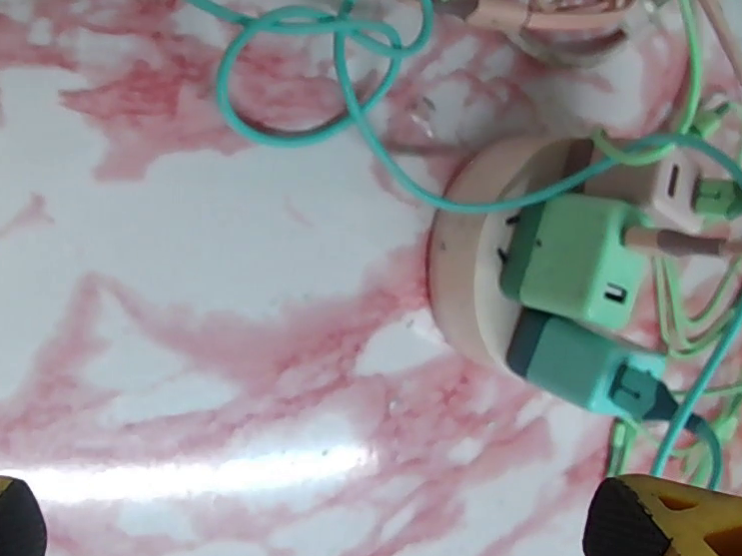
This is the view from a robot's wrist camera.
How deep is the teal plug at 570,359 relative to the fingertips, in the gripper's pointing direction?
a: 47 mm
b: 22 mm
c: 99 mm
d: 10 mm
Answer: c
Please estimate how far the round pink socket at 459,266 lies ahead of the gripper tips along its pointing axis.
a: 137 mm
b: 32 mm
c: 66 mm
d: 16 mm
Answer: a
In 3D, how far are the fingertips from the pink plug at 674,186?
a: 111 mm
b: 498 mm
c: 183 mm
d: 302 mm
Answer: c
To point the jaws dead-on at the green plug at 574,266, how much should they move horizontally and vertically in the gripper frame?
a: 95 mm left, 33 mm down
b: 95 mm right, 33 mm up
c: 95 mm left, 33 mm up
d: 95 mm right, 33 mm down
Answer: d
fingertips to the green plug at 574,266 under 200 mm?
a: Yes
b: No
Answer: a
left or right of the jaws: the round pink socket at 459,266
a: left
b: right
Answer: b
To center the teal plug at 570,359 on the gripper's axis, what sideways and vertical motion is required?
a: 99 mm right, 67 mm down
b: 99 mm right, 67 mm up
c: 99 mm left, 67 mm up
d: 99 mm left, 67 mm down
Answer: a
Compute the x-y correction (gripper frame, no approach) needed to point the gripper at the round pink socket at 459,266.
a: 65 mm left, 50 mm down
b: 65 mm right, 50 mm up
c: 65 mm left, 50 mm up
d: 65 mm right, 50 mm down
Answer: d
